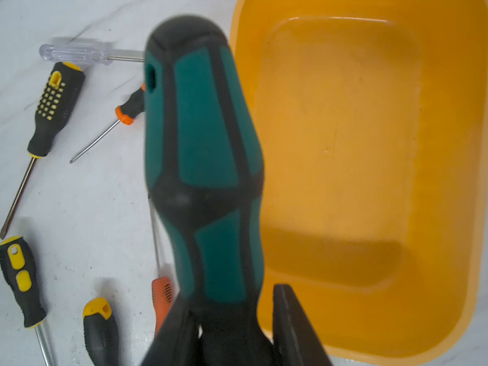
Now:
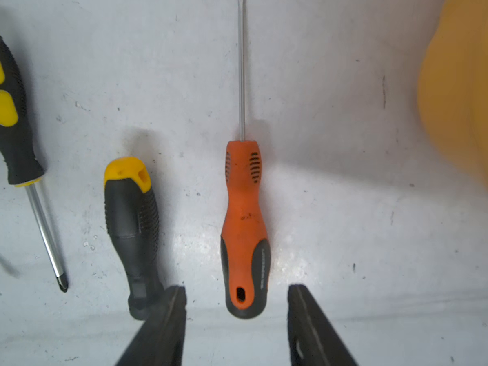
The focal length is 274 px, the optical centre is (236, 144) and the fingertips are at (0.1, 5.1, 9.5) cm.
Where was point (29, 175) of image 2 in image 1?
[37, 319]
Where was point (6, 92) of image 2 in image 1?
[26, 271]
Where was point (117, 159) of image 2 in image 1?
[90, 300]
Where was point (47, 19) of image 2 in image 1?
[49, 221]
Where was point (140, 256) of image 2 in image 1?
[106, 361]
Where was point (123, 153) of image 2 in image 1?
[95, 294]
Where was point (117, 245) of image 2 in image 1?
[92, 357]
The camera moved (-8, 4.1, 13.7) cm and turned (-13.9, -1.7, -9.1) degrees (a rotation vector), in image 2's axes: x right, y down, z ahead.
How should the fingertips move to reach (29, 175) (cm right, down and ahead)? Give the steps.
Match in image 1: (37, 319)
Lens distortion: small, but non-square pixels can throw off triangulation
Depth ≈ 16.5 cm
Right of the camera ≈ -12.5 cm
Down from the camera ≈ 1.7 cm
Offset = (right, down, depth) − fingertips = (-12.5, 1.7, 16.5) − (0.1, 5.1, 9.5) = (-12.6, -3.4, 7.0) cm
Would closing now pinch that exact spot? no
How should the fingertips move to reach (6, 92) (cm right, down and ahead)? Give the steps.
Match in image 1: (26, 271)
Lens distortion: small, but non-square pixels can throw off triangulation
Depth ≈ 15.3 cm
Right of the camera ≈ -12.9 cm
Down from the camera ≈ -2.7 cm
Offset = (right, down, depth) − fingertips = (-12.9, -2.7, 15.3) − (0.1, 5.1, 9.5) = (-13.0, -7.8, 5.8) cm
Would closing now pinch that exact spot? no
